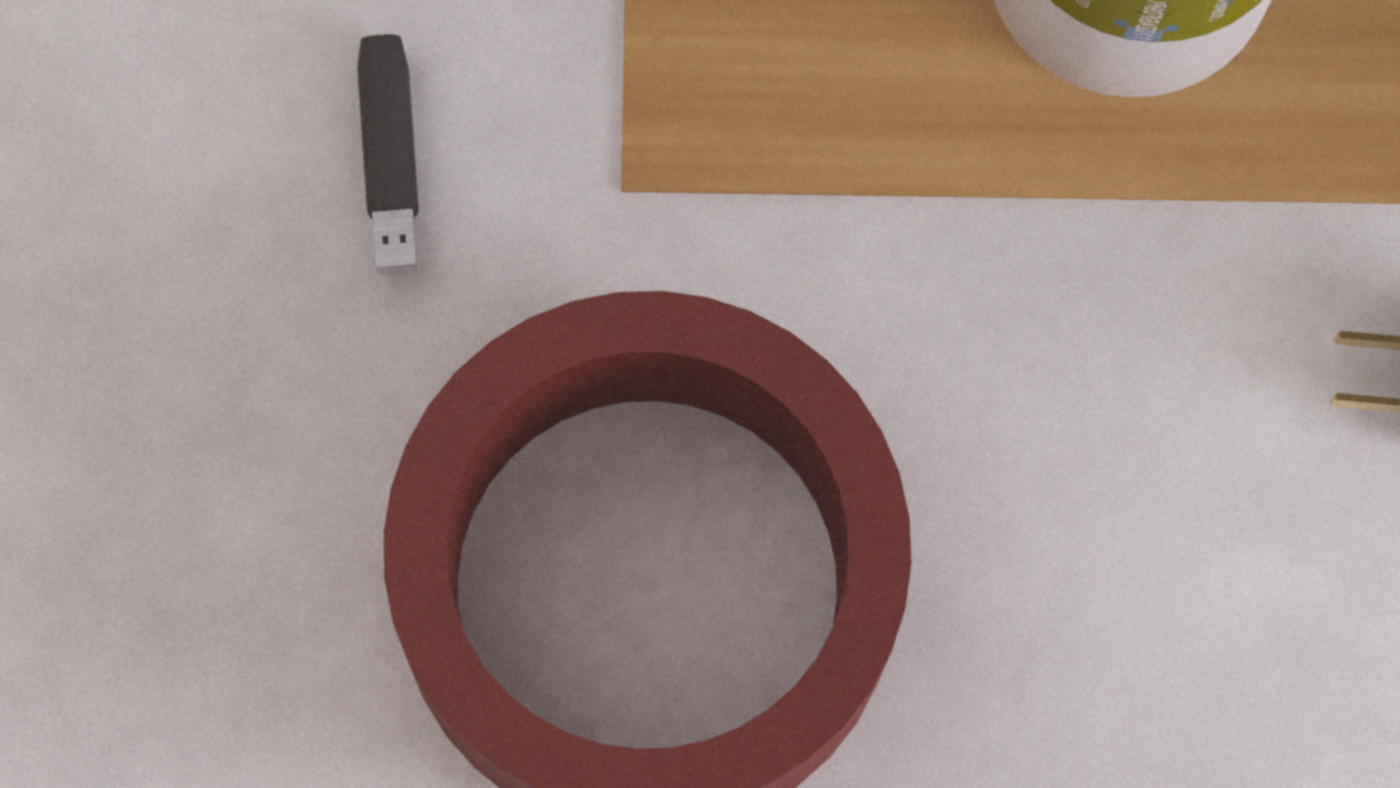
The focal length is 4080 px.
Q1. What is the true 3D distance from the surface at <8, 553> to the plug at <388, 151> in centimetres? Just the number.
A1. 11.1

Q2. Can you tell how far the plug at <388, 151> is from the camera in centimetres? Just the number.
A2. 82.3

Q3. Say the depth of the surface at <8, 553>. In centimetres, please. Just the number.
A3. 81.8

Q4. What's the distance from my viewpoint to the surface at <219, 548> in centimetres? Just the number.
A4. 81.8

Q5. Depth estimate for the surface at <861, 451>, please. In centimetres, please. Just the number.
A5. 77.5

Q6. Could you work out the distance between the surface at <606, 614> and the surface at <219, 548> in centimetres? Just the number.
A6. 7.9

